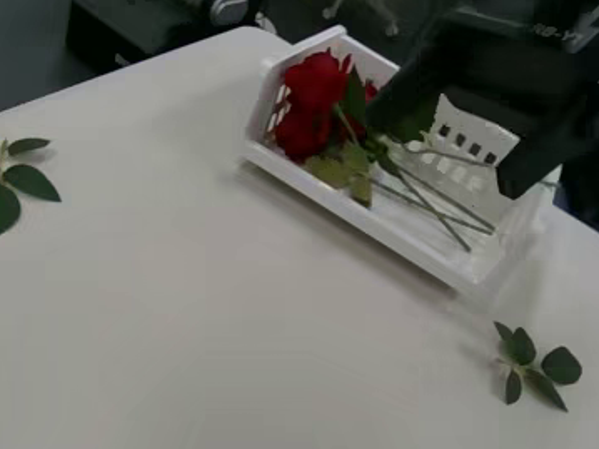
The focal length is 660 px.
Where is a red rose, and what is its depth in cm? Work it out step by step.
Pixel: (297, 134)
Edge pixels: (276, 129), (328, 141)
Span in the image = sqrt((328 - 276)^2 + (141 - 129)^2) = 53 px
Physical span: about 6.6 cm
Distance = focal length * physical span / span in the image = 660 * 6.6 / 53 = 82.2 cm
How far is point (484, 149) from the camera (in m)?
0.907
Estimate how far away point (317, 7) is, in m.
3.699
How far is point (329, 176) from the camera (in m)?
0.808
